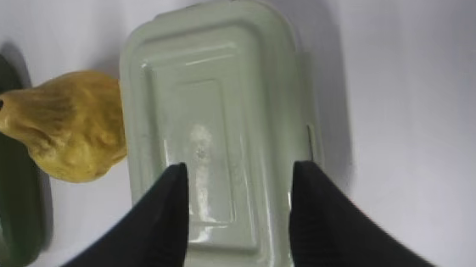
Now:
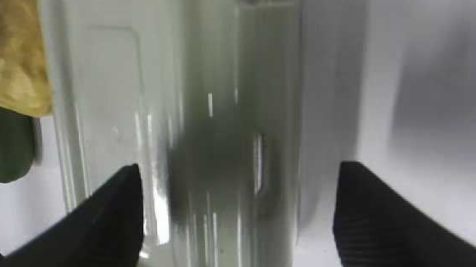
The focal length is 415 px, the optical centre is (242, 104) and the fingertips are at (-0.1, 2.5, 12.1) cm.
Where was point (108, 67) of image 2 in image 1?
[195, 105]
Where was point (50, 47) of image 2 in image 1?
[141, 103]
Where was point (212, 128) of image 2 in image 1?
[281, 128]
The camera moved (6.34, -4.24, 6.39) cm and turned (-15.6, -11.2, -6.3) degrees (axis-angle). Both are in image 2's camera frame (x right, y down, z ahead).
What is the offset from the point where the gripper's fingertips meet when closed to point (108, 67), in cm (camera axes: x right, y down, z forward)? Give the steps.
Match in image 1: (195, 105)
Lens distortion: small
Corrected for the turn = (195, 105) rotated by (15.6, 11.2, 6.3) degrees = (283, -12)
Shift in x = 283 − 108 = 175 px
Pixels from centre = 283 − 242 = 41 px
Depth = (focal length × move right − pixels from centre × move ahead) ÷ shift = (415 × 6.34 − 41 × 6.39) ÷ 175 = (2631.1 − 261.99) ÷ 175 = 2369.11 ÷ 175 = 13.5 cm
Right of the camera = (x − centre x) × depth ÷ focal length = (108 − 242) × 13.5 ÷ 415 = -4.4 cm
Down from the camera = (y − centre y) × depth ÷ focal length = (67 − 104) × 13.5 ÷ 415 = -1.2 cm
From the fingertips = (right, down, depth) − fingertips = (-4.4, -1.2, 13.5) − (-0.1, 2.5, 12.1) = (-4.3, -3.7, 1.4) cm
Between the fingers? no
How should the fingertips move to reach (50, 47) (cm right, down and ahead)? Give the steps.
Match in image 1: (141, 103)
Lens distortion: small
Corrected for the turn = (141, 103) rotated by (15.6, 11.2, 6.3) degrees = (229, -18)
Shift in x = 229 − 50 = 179 px
Pixels from centre = 229 − 242 = -13 px
Depth = (focal length × move right − pixels from centre × move ahead) ÷ shift = (415 × 6.34 − (-13) × 6.39) ÷ 179 = (2631.1 − (-83.07)) ÷ 179 = 2714.17 ÷ 179 = 15.2 cm
Right of the camera = (x − centre x) × depth ÷ focal length = (50 − 242) × 15.2 ÷ 415 = -7.0 cm
Down from the camera = (y − centre y) × depth ÷ focal length = (47 − 104) × 15.2 ÷ 415 = -2.1 cm
From the fingertips = (right, down, depth) − fingertips = (-7.0, -2.1, 15.2) − (-0.1, 2.5, 12.1) = (-6.9, -4.6, 3.1) cm
Between the fingers? no
